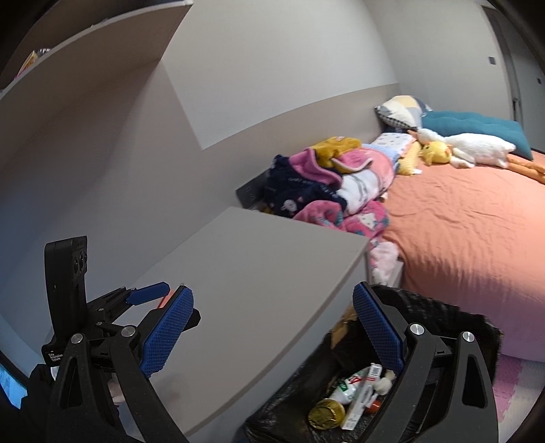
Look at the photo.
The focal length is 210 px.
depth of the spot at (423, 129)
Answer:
The camera is 108.5cm from the spot at (423, 129).
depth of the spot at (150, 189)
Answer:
The camera is 52.3cm from the spot at (150, 189).
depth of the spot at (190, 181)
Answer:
The camera is 60.2cm from the spot at (190, 181).
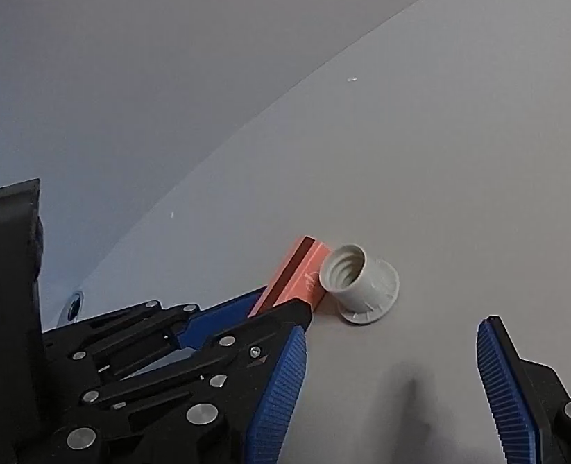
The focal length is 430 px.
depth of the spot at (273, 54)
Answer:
The camera is 35.7cm from the spot at (273, 54).
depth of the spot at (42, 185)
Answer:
The camera is 36.6cm from the spot at (42, 185).
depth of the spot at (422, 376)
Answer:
The camera is 15.8cm from the spot at (422, 376).
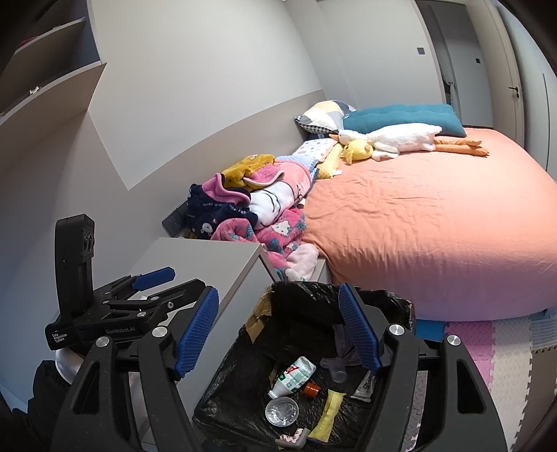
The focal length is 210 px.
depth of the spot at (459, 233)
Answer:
The camera is 57.4cm from the spot at (459, 233).
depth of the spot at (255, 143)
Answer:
The camera is 119.7cm from the spot at (255, 143).
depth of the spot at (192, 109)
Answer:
The camera is 80.0cm from the spot at (192, 109).
